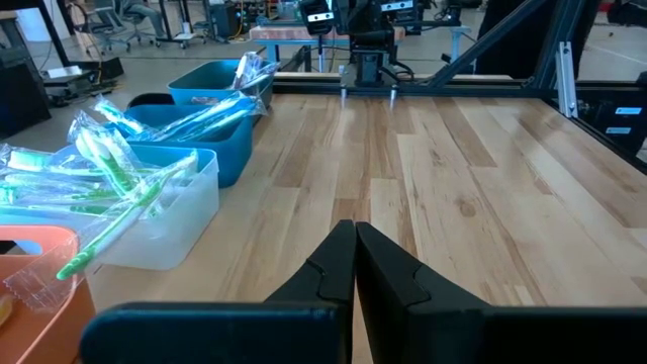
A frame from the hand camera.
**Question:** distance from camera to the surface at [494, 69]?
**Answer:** 900 mm

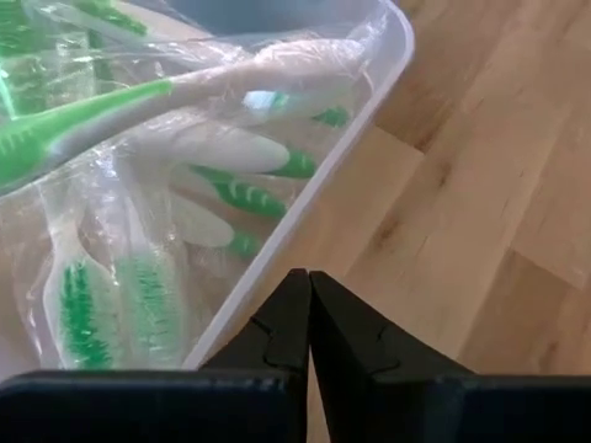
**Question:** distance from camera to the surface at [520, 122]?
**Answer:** 186 mm

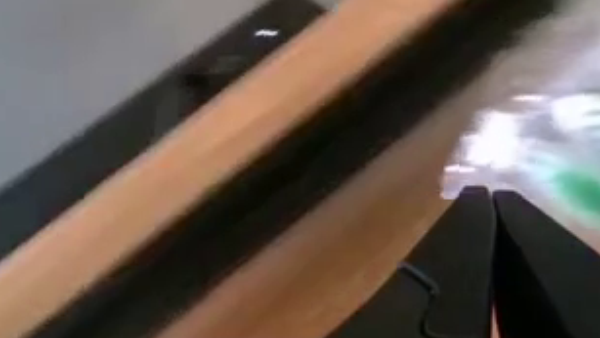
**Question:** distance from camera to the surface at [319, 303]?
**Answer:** 174 mm

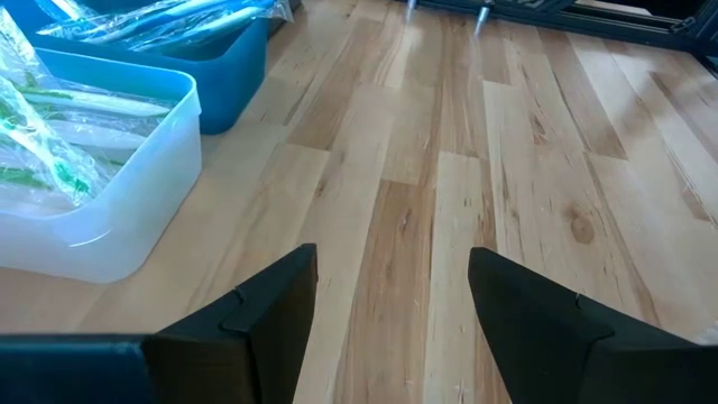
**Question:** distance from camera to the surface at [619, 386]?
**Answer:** 53 mm

